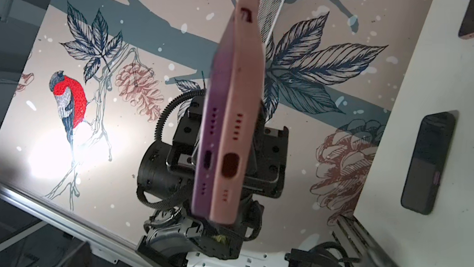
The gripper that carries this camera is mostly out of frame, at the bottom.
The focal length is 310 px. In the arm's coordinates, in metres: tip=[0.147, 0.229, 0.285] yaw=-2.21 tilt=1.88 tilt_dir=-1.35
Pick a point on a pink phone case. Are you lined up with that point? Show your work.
Pink phone case: pixel (229, 165)
Spot straight below the gripper: below the image
Error right in the image ≈ 0.027 m
Error up in the image ≈ 0.011 m
Image right, in the arm's axes = (cos(yaw), sin(yaw)) = (cos(-2.21), sin(-2.21)) = (-0.597, -0.803)
Image up, in the arm's axes = (-sin(yaw), cos(yaw)) = (0.803, -0.597)
Move = error right × image right + error up × image up = 0.027 × (-0.597, -0.803) + 0.011 × (0.803, -0.597) = (-0.007, -0.028) m
New position = tip + move = (0.147, 0.229) + (-0.007, -0.028) = (0.140, 0.201) m
Distance to move = √((-0.007)² + (-0.028)²) = 0.029 m
Lined up (within 0.02 m)? 0.029 ≥ 0.02, so no
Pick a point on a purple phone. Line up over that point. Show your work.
Purple phone: pixel (226, 49)
Spot straight below the gripper: below the image
Error right in the image ≈ 0.058 m
Error up in the image ≈ -0.006 m, after correcting for the viewing angle (in raw pixels, the point is above the landing spot)
Image right, in the arm's axes = (cos(yaw), sin(yaw)) = (cos(-2.21), sin(-2.21)) = (-0.597, -0.803)
Image up, in the arm's axes = (-sin(yaw), cos(yaw)) = (0.803, -0.597)
Move = error right × image right + error up × image up = 0.058 × (-0.597, -0.803) + (-0.006) × (0.803, -0.597) = (-0.039, -0.043) m
New position = tip + move = (0.147, 0.229) + (-0.039, -0.043) = (0.108, 0.186) m
Distance to move = √((-0.039)² + (-0.043)²) = 0.058 m
Lined up before moving (within 0.02 m)? 0.058 ≥ 0.02, so no
